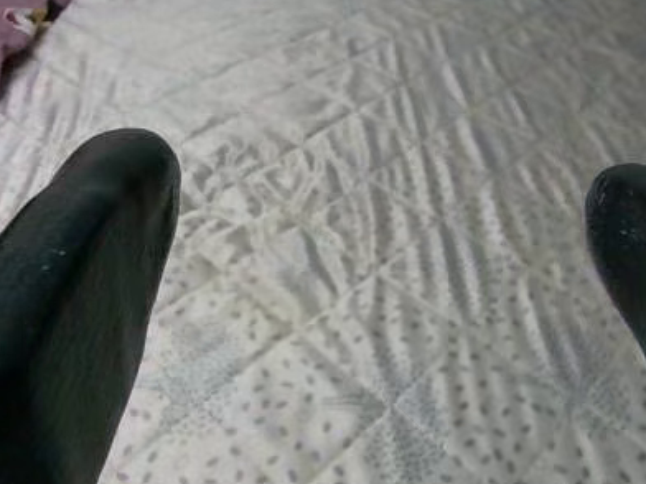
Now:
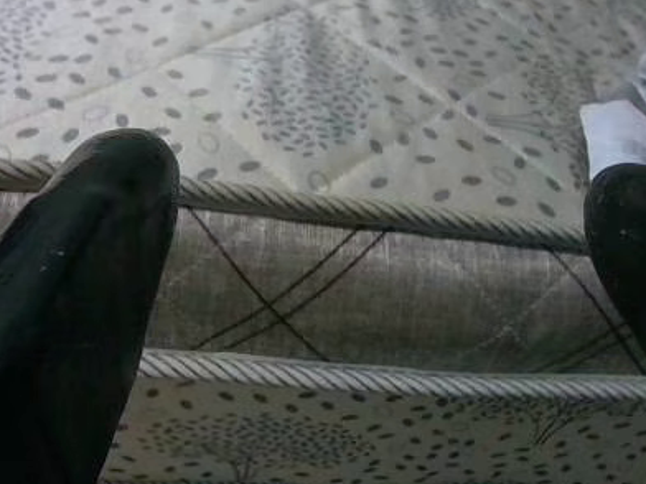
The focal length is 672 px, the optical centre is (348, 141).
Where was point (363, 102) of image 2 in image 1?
out of view
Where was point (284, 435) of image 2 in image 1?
out of view
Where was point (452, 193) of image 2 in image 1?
out of view
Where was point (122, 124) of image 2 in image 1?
out of view
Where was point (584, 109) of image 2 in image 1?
out of view
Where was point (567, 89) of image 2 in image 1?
out of view
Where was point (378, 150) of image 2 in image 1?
out of view
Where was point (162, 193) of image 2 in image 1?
on the gripper
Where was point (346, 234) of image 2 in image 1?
out of view
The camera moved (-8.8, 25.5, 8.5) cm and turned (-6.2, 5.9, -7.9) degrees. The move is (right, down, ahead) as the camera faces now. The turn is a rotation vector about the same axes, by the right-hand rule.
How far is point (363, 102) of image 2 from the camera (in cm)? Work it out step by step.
In image 1: out of view, so can't triangulate
Estimated depth ≈ 32.3 cm
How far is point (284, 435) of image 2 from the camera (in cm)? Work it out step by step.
In image 1: out of view, so can't triangulate
Estimated depth ≈ 32.5 cm
